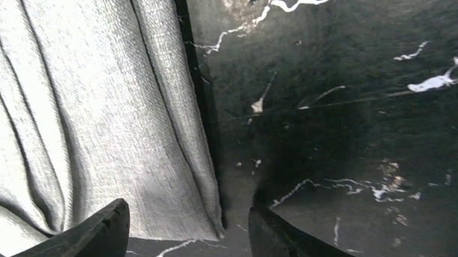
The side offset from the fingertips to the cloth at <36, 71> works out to 6.7 cm left.
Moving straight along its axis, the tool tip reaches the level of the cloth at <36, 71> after 4.3 cm.
